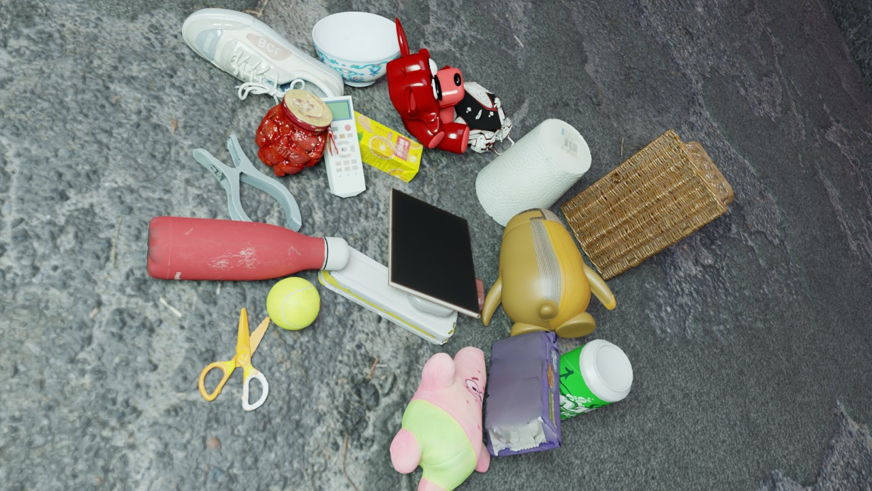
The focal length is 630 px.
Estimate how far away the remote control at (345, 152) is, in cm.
91.3
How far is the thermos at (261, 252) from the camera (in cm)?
76.7
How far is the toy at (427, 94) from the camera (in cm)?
97.0
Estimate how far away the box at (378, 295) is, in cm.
87.4
